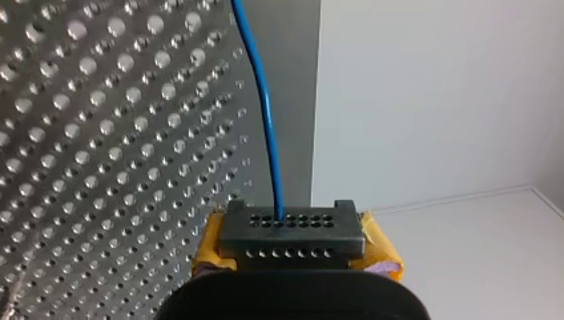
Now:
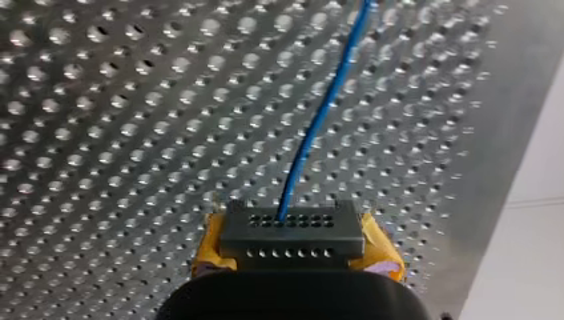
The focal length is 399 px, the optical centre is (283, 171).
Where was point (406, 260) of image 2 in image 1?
hidden
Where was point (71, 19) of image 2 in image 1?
out of view
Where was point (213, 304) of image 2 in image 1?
on the gripper
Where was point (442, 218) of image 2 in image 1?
hidden
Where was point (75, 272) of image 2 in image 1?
out of view
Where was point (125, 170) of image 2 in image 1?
out of view
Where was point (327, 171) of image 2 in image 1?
[113, 208]
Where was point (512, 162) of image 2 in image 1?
[301, 187]
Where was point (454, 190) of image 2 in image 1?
hidden
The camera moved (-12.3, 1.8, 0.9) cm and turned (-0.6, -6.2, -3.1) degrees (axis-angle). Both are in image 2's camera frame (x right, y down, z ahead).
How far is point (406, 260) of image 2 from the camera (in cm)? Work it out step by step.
In image 1: hidden, so can't triangulate
Depth by eye ≈ 36.0 cm
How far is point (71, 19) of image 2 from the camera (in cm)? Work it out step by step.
In image 1: out of view, so can't triangulate
Depth by eye ≈ 21.2 cm
